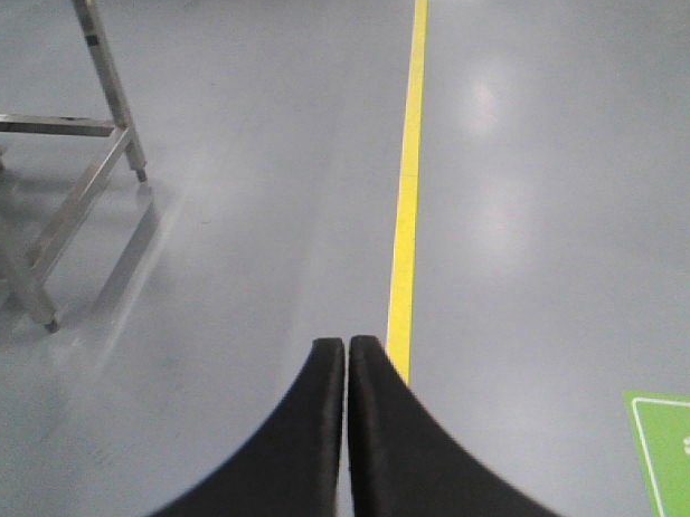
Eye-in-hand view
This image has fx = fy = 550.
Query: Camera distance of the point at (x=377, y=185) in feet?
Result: 5.6 feet
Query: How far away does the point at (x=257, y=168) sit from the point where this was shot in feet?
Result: 5.8 feet
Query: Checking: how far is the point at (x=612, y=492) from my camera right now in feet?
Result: 3.6 feet
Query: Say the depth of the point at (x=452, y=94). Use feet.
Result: 6.9 feet
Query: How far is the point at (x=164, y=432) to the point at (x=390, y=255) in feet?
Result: 2.3 feet
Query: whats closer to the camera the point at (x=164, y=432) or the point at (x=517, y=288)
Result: The point at (x=164, y=432)
